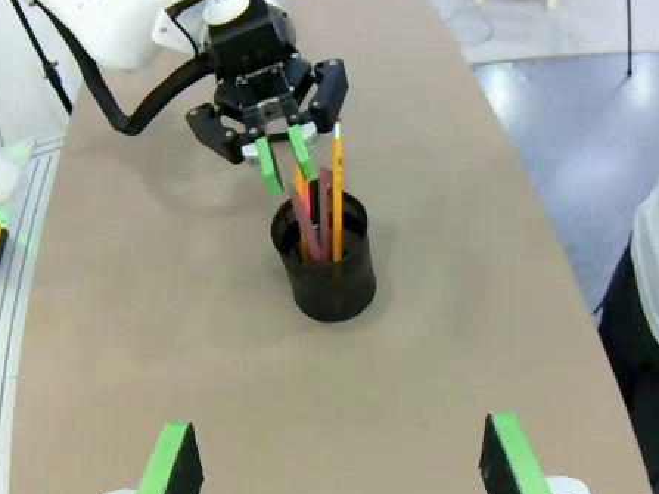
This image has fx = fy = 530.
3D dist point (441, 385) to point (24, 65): 1.198 meters.
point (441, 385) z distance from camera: 0.450 meters.
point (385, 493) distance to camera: 0.402 meters.
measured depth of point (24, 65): 1.098 meters.
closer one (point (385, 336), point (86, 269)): Point (385, 336).
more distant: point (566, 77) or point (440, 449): Point (566, 77).
